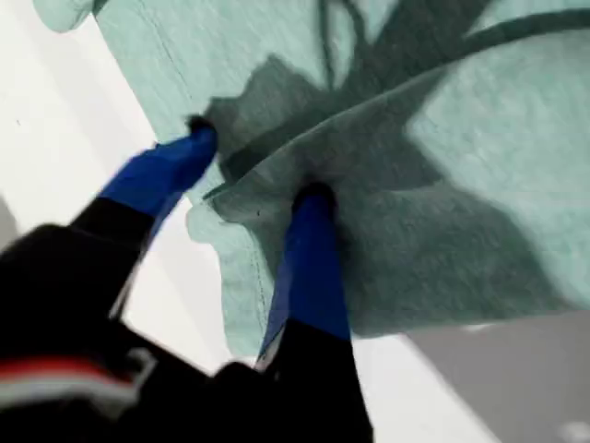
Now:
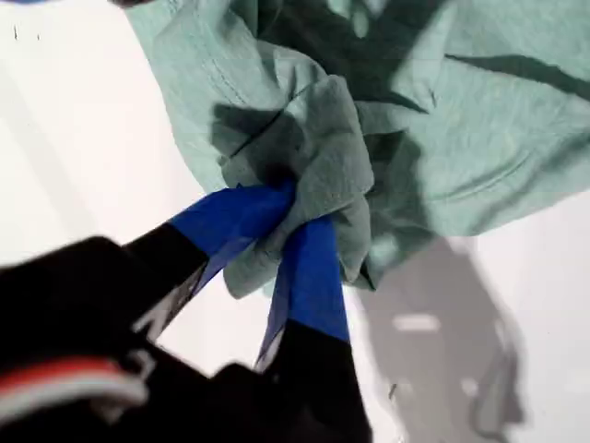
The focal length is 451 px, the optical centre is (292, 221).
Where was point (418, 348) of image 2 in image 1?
out of view
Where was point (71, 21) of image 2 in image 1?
out of view
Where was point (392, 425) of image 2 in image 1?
out of view
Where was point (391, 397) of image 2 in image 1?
out of view
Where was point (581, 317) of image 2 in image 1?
out of view
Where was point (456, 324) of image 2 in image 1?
out of view
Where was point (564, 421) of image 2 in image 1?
out of view
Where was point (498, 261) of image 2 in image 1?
out of view
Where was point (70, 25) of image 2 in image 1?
out of view
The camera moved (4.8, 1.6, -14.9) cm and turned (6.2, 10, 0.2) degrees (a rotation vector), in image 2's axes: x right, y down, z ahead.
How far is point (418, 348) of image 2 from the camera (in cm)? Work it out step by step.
In image 1: out of view, so can't triangulate
Estimated depth ~ 23.7 cm
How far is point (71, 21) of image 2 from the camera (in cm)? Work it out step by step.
In image 1: out of view, so can't triangulate
Estimated depth ~ 25.2 cm
